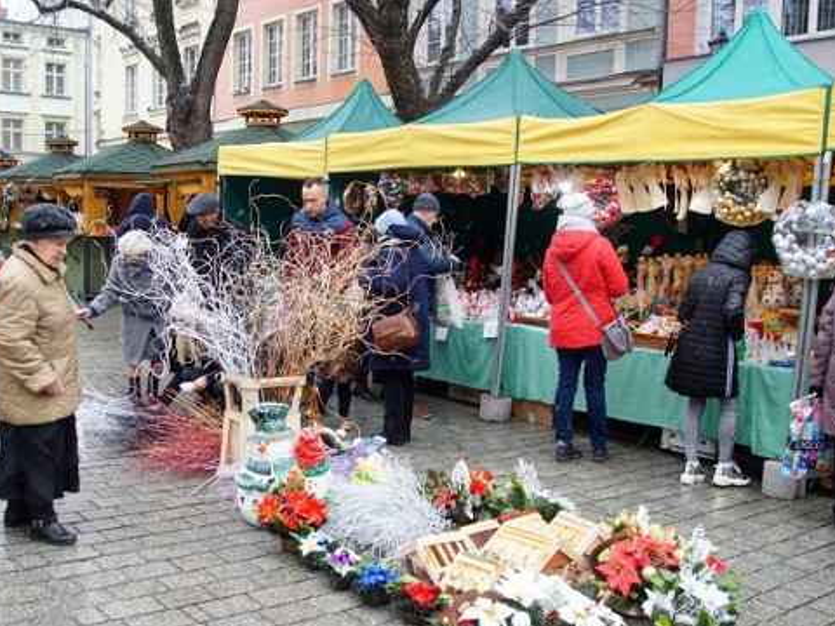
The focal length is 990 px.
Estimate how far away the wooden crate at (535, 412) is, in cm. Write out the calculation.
Opposite edges: (512, 407), (553, 417)
Actual size ≈ 33.1 cm
Apparent size = √((553 − 512)² + (417 − 407)²) = 42 px
Depth = focal length × actual size / apparent size = 990 × 33.1 / 42 = 780.2 cm
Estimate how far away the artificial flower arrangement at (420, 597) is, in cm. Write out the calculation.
Opposite edges: (392, 591), (441, 611)
Actual size ≈ 20.9 cm
Apparent size = √((441 − 392)² + (611 − 591)²) = 53 px
Depth = focal length × actual size / apparent size = 990 × 20.9 / 53 = 390.4 cm
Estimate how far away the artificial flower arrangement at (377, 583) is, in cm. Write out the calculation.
Opposite edges: (375, 560), (375, 606)
Actual size ≈ 19.1 cm
Apparent size = 606 − 560 = 46 px
Depth = focal length × actual size / apparent size = 990 × 19.1 / 46 = 411.1 cm
